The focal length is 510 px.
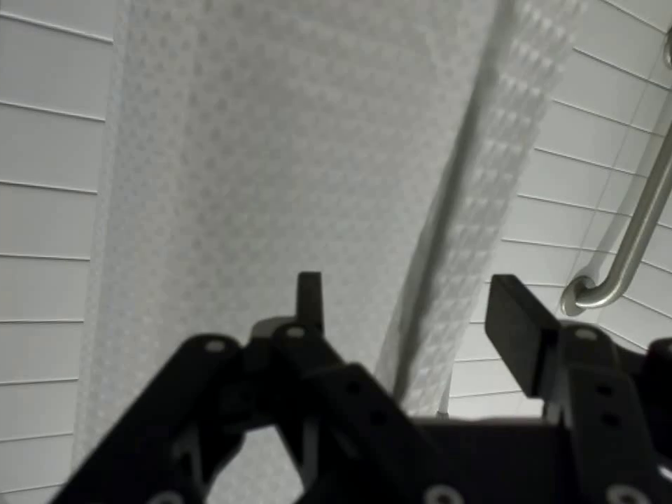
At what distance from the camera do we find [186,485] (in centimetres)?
8.0

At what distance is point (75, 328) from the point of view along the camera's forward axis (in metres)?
0.545

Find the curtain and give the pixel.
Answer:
(286, 176)

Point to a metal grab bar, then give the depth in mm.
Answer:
(656, 183), 871 mm

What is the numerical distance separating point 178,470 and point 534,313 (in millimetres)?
99

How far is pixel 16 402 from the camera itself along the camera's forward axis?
54.0 cm

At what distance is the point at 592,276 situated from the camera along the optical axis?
94.9 centimetres

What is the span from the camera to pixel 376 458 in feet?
0.251

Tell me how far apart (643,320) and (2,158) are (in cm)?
100.7

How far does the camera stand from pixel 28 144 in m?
0.458

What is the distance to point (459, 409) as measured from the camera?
91.4cm

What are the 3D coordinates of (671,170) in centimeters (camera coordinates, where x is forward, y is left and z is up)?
(86.4, -54.8, 13.3)

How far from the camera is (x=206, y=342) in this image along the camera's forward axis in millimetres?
115

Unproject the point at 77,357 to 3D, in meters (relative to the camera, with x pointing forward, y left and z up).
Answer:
(0.555, 0.285, -0.116)

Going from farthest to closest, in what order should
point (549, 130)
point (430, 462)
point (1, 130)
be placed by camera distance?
point (549, 130) → point (1, 130) → point (430, 462)

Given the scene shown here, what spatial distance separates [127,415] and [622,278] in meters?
0.966

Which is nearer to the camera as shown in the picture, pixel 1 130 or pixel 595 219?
pixel 1 130

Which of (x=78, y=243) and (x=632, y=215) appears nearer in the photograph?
(x=78, y=243)

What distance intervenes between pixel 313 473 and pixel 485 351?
2.743ft
